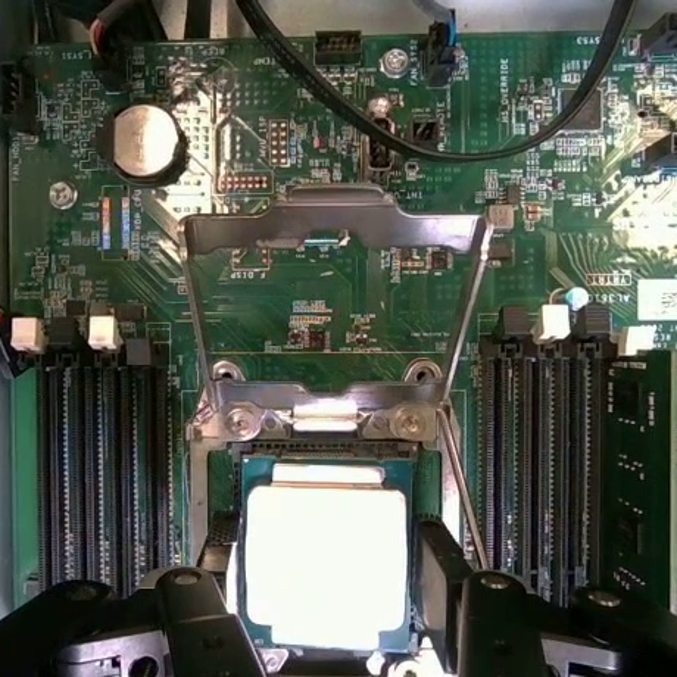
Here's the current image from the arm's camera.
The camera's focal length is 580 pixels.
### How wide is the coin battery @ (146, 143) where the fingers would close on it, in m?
Roughly 0.025 m.

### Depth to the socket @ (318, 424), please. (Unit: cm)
Roughly 15.7 cm.

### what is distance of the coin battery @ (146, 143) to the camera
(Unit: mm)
Roughly 160 mm.

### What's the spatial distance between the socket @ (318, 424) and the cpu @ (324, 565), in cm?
Roughly 3.7 cm.

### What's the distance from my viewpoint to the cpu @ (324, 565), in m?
Roughly 0.153 m.

